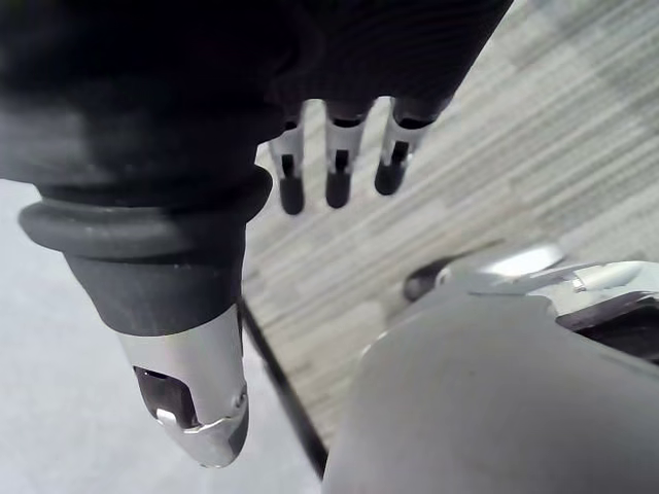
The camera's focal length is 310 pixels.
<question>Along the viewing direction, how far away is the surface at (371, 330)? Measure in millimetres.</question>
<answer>The depth is 582 mm.</answer>
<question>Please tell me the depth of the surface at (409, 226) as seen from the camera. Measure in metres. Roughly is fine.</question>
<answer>0.57 m, roughly.</answer>
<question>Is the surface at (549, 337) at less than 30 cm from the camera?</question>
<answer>yes</answer>
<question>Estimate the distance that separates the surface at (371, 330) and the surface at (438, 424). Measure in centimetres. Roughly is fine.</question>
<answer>Close to 47 cm.</answer>
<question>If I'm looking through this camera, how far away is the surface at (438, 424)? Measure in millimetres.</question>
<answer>It's about 119 mm away.</answer>
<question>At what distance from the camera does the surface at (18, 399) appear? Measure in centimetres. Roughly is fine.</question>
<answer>28 cm from the camera.</answer>
